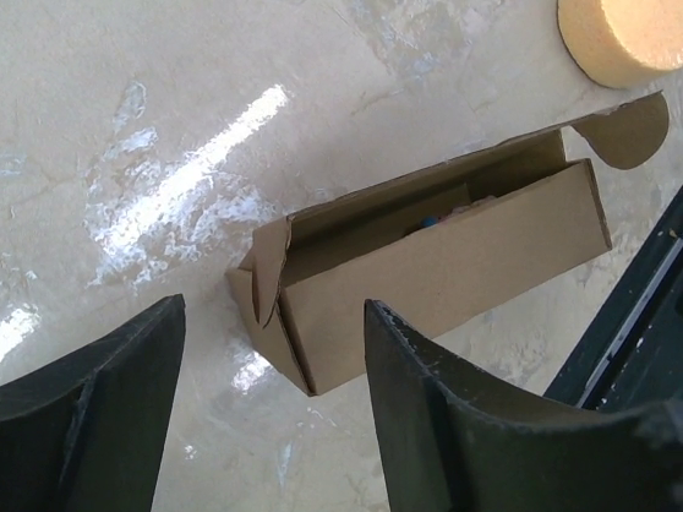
Query: In which direction and by how much should the end effector translate sideways to align with the yellow sponge (mm)? No need to be exact. Say it as you would aloud.
Result: Right two hundred forty-three millimetres
Query: How far off is the box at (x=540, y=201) from the hand's fingertips (mm)? No need to be exact. Say it as you would aloud.
Result: One hundred fifty-seven millimetres
Query: Along the approach direction, how far must the gripper still advance to reach the yellow sponge (mm)? No need to be exact. Say it as you would aloud.
Result: Two hundred sixty-five millimetres
